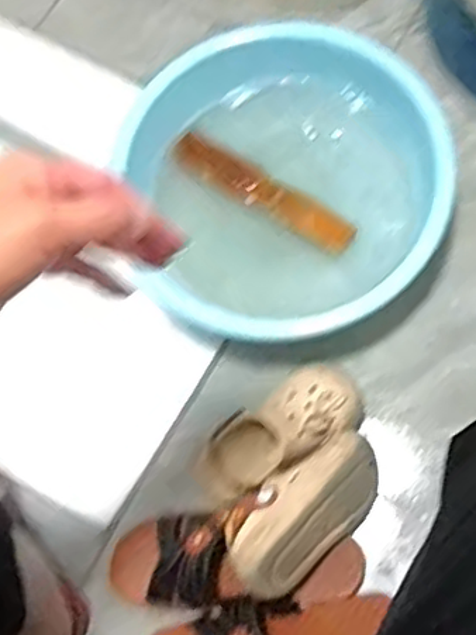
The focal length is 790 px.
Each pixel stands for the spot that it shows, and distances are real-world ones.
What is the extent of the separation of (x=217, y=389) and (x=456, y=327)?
255 mm

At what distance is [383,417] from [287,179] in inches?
11.72

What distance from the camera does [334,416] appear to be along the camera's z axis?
2.449ft

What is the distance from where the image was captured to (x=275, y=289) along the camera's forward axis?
84.9cm

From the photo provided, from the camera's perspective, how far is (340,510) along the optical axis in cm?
70.2

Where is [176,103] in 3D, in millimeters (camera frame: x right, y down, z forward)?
(-61, -226, 839)

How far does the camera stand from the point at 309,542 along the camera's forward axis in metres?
0.689

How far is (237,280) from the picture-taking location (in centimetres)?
85.6

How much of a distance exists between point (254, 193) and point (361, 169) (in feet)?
0.406

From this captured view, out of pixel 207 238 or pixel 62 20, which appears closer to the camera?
pixel 207 238

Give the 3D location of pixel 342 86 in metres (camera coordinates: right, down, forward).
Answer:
(0.111, -0.244, 0.814)

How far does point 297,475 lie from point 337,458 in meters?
0.038

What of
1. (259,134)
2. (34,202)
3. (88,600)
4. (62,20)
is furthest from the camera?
(62,20)

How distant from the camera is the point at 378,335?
2.671 ft

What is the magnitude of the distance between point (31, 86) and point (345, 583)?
681mm

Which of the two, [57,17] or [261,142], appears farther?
[57,17]

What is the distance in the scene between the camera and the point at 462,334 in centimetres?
79.8

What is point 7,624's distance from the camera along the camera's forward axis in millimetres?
694

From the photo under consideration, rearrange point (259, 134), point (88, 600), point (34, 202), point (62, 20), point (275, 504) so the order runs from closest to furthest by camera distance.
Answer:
point (34, 202)
point (275, 504)
point (88, 600)
point (259, 134)
point (62, 20)

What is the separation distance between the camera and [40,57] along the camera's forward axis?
1004mm

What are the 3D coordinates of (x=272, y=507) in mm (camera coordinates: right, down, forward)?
(32, 162, 684)

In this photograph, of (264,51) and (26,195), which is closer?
(26,195)

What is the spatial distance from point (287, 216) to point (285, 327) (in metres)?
0.162
